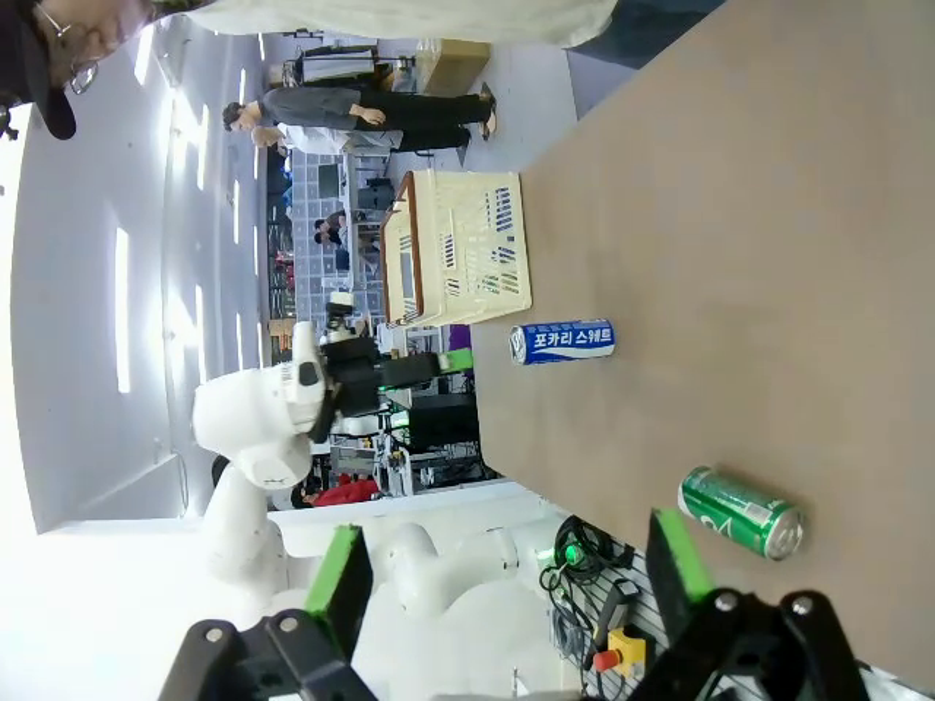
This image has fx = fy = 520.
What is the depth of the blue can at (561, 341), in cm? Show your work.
Physical size ≈ 14.0 cm
Edges: (510, 346), (615, 337)
Size in the image = √((615 − 510)² + (346 − 337)²) = 105 px
Depth = focal length × physical size / size in the image = 520 × 14.0 / 105 = 69.3 cm
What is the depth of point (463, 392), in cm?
381.5
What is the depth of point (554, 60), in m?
2.46
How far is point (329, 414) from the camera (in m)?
0.58
